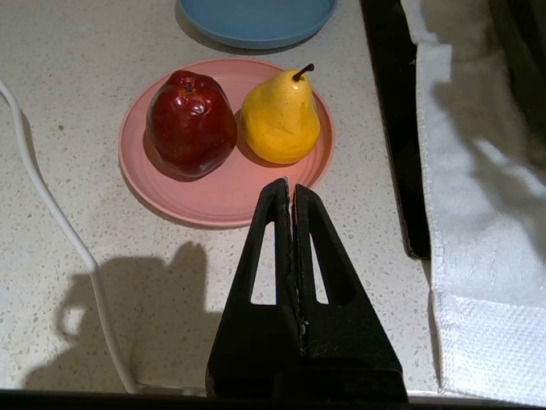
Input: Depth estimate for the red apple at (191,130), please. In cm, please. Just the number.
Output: 27.2
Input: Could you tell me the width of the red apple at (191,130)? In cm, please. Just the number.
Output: 7.2
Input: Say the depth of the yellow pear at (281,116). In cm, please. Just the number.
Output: 28.6
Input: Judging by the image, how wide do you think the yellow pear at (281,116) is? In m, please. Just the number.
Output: 0.063
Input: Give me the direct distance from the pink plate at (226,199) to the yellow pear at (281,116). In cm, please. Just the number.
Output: 8.3
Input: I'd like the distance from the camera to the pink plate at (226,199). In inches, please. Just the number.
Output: 12.5
